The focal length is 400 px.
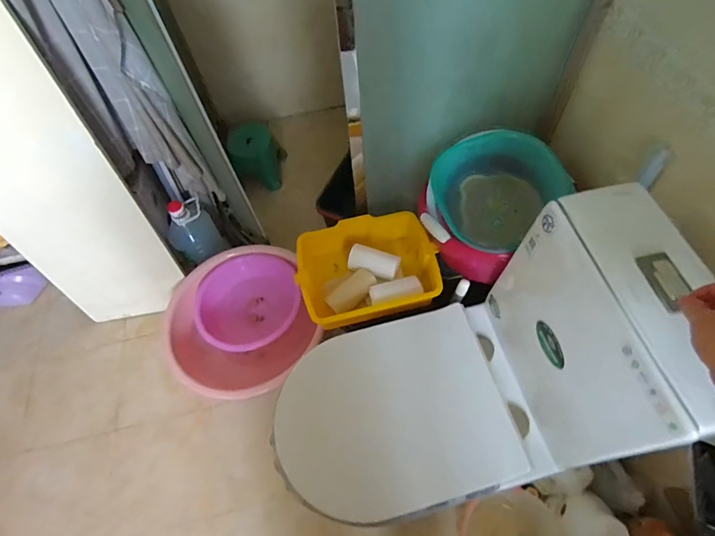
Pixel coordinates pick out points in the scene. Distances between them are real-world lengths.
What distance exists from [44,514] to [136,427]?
0.29 m

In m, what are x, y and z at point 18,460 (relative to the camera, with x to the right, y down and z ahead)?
(-0.990, 0.561, 1.193)

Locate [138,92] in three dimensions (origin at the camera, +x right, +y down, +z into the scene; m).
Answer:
(-0.553, -0.445, 1.029)

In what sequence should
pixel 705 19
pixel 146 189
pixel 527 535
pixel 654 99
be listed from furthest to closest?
pixel 146 189
pixel 527 535
pixel 654 99
pixel 705 19

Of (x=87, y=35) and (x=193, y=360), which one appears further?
(x=193, y=360)

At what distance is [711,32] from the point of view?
563 millimetres

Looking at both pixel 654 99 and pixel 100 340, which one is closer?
pixel 654 99

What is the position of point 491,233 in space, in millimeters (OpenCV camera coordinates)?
(312, -80, 928)

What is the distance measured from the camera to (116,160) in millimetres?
1104

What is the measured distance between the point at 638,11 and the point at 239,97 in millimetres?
1507

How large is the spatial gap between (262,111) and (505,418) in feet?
5.41

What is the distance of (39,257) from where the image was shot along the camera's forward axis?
128.9 cm

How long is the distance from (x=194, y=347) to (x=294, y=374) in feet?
2.03

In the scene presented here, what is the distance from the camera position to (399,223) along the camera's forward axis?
1.06m

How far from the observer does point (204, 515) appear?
1129 millimetres

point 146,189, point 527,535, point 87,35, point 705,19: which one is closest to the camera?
point 705,19

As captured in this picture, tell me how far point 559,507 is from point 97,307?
151.1 cm

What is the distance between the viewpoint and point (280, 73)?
1755 millimetres

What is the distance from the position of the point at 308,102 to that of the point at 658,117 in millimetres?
1530

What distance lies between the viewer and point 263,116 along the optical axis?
6.136 feet

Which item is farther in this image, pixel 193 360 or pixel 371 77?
pixel 193 360

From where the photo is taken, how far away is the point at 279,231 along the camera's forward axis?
1597mm

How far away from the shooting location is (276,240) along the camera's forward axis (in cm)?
158.0
